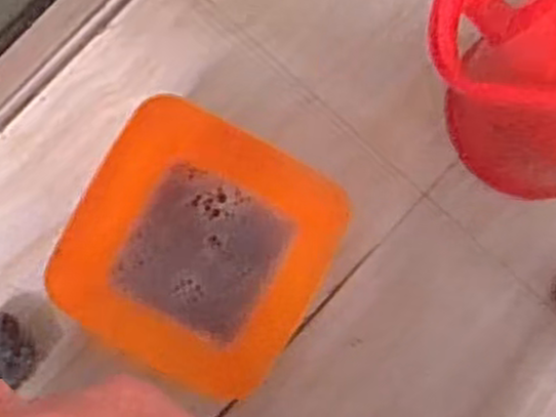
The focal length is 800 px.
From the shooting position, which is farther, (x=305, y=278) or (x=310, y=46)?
(x=310, y=46)

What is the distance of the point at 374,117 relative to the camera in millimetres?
744

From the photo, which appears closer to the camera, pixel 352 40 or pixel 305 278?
pixel 305 278

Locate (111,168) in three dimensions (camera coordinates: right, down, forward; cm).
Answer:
(-13.2, -3.2, 63.4)

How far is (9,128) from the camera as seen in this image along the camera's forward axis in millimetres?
735

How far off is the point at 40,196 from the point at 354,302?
30.0 centimetres

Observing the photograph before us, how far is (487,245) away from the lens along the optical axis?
2.411ft

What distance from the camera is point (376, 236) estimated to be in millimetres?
723

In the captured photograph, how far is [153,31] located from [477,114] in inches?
12.08

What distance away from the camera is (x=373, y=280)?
72.1 cm

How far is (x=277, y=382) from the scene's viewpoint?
68.8 centimetres

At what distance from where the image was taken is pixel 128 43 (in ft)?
2.435

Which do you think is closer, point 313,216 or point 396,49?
point 313,216

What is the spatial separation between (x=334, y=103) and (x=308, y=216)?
136 mm

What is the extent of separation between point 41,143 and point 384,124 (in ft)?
1.036

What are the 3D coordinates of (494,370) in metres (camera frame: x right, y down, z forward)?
(0.198, 0.148, 0.723)

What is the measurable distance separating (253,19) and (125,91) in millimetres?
140

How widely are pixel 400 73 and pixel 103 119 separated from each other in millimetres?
277

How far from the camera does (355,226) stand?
71.7 centimetres

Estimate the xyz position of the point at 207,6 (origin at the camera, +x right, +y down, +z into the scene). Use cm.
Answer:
(-6.6, -19.0, 76.0)

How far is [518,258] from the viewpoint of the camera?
28.88 inches
